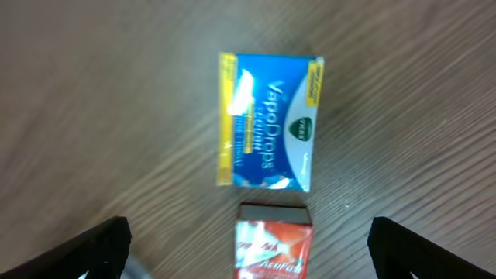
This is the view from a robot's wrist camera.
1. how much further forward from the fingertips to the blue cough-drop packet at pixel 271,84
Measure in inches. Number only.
4.9
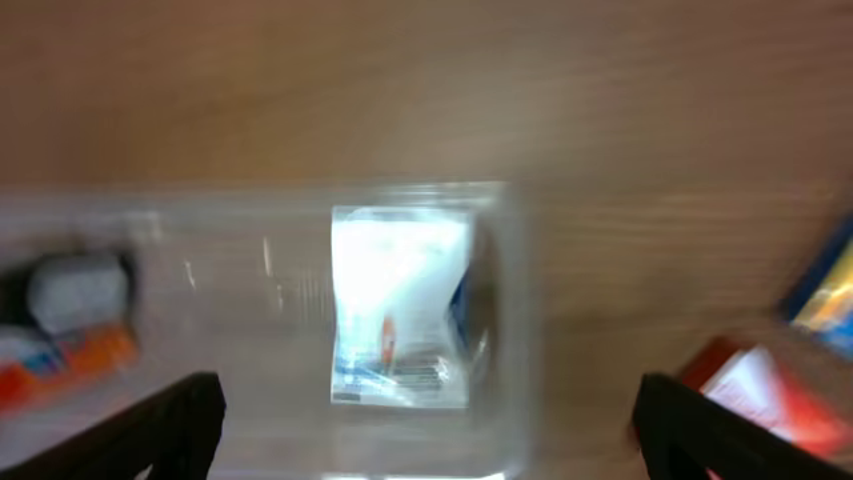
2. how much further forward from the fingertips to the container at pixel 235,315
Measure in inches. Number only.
6.7
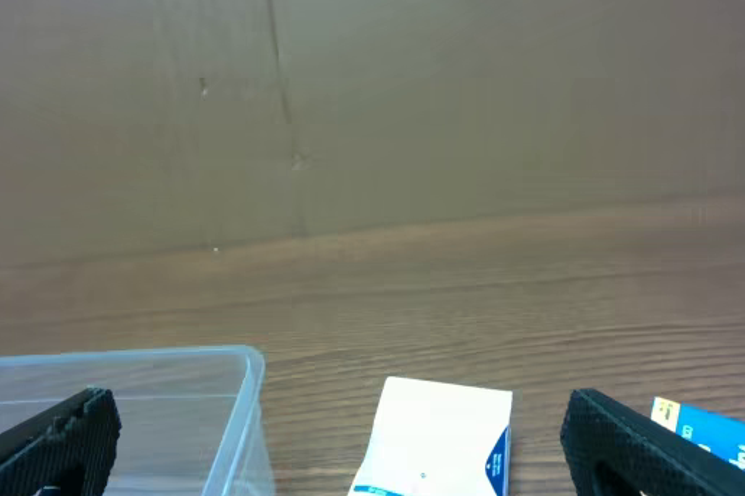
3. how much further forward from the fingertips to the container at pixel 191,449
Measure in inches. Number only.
6.2
